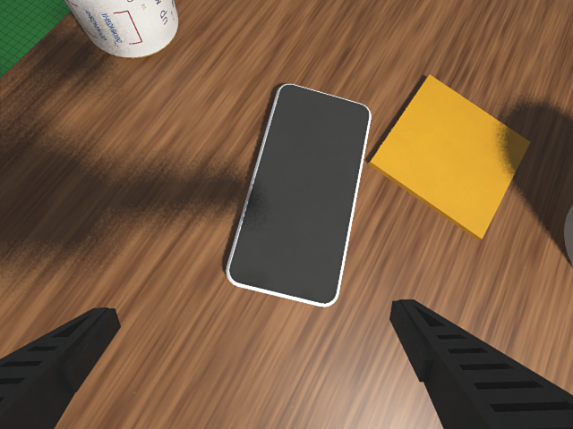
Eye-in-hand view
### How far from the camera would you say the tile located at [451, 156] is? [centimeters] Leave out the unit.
22

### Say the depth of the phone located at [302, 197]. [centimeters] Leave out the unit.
19

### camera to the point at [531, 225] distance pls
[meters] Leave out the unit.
0.22

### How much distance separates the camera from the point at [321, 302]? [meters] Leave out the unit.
0.18

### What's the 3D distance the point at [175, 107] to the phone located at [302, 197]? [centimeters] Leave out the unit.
11

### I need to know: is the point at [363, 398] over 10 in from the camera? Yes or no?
No

